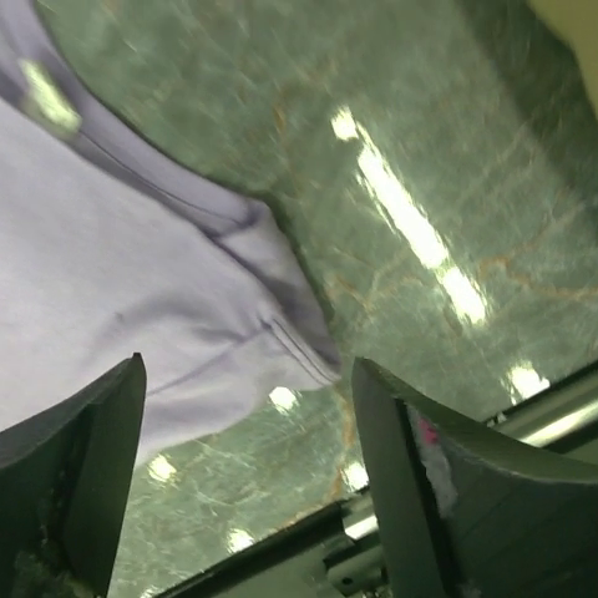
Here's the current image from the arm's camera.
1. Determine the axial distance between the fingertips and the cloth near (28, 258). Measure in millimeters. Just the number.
93
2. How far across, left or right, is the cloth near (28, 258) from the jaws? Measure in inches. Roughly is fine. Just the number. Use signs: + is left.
+4
